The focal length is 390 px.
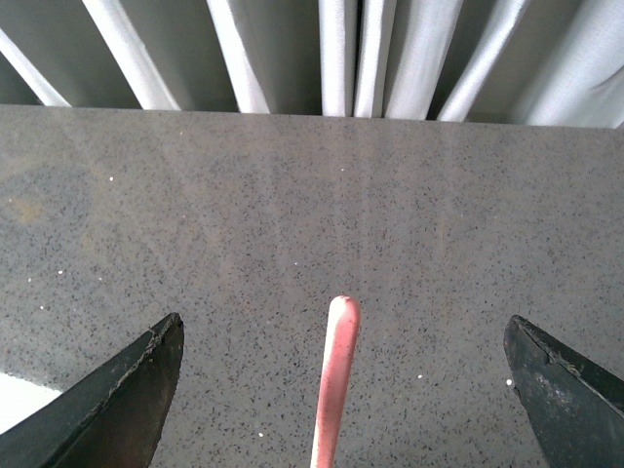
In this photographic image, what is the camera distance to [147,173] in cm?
41.4

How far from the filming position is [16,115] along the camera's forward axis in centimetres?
48.7

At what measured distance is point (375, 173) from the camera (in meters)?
0.39

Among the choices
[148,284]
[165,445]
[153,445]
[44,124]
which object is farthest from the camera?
[44,124]

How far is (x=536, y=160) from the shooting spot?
0.38 meters

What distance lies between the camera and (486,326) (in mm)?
297

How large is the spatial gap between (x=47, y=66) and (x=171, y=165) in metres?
0.20

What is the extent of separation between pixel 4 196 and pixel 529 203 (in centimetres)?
53.3

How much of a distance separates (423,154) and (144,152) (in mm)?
304

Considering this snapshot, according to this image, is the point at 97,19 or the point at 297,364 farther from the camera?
the point at 97,19

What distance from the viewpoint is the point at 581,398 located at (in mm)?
74

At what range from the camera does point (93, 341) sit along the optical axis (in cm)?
31.3

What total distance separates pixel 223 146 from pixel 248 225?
115 millimetres

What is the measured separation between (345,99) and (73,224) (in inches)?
12.16

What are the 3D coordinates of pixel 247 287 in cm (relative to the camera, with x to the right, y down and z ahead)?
(-5.5, 4.2, 33.0)

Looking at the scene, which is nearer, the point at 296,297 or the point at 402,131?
the point at 296,297

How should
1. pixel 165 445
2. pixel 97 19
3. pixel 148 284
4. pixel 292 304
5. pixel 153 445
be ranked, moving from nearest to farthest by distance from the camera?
1. pixel 153 445
2. pixel 165 445
3. pixel 292 304
4. pixel 148 284
5. pixel 97 19

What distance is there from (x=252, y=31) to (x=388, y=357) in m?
0.32

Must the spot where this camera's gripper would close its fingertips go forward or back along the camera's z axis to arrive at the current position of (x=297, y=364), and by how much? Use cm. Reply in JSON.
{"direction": "forward", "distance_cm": 19.1}

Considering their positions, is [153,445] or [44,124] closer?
[153,445]

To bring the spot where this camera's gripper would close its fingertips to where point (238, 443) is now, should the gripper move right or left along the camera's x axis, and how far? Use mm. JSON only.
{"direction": "left", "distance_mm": 58}

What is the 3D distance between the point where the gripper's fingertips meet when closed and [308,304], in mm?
220

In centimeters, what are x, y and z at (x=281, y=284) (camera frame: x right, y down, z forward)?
(-2.6, 3.9, 32.9)

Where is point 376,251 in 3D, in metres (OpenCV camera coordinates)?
(0.057, 0.012, 0.341)

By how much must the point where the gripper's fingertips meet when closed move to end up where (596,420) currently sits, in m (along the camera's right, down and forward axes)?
(0.045, 0.011, -0.029)

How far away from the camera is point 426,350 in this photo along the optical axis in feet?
0.95

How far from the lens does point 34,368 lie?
0.997 ft
